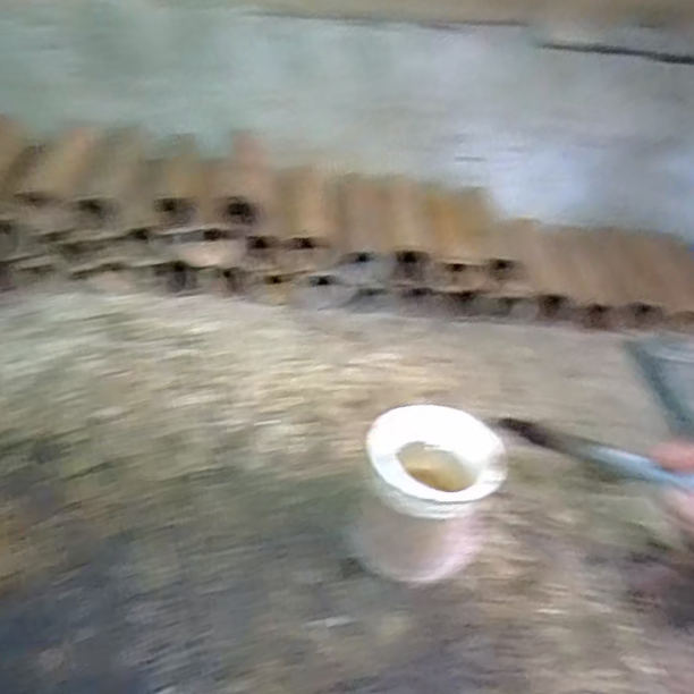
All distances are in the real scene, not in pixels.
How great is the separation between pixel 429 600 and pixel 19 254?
1.902ft

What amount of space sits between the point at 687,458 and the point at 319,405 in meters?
0.451

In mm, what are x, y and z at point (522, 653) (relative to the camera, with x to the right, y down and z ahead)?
(139, 243, 558)

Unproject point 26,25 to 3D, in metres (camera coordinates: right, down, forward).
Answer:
(-0.365, -0.366, 0.802)

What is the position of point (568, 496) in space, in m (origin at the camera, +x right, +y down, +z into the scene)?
(0.208, 0.140, 0.661)

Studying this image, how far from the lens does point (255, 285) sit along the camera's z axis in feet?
2.764

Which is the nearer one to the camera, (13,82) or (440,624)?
(440,624)

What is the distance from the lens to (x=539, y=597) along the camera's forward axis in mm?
596

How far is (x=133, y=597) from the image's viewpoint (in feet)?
1.857

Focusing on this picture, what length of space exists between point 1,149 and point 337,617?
2.145ft

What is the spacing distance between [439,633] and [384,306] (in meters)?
0.416

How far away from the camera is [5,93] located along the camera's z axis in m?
0.824

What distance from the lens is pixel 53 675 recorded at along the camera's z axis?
0.514 m

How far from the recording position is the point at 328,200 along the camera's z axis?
86.5cm

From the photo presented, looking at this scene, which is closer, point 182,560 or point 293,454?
point 182,560

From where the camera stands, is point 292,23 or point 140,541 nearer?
point 140,541

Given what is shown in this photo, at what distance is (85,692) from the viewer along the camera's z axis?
50.8 cm

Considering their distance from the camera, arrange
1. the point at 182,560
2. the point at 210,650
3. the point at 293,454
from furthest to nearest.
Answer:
the point at 293,454, the point at 182,560, the point at 210,650

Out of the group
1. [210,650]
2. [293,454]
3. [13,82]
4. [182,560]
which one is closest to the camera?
[210,650]

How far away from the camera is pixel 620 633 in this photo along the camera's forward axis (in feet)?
1.901

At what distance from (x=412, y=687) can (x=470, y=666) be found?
51 millimetres

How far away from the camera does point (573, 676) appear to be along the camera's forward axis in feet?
1.797

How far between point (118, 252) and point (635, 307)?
2.094 ft
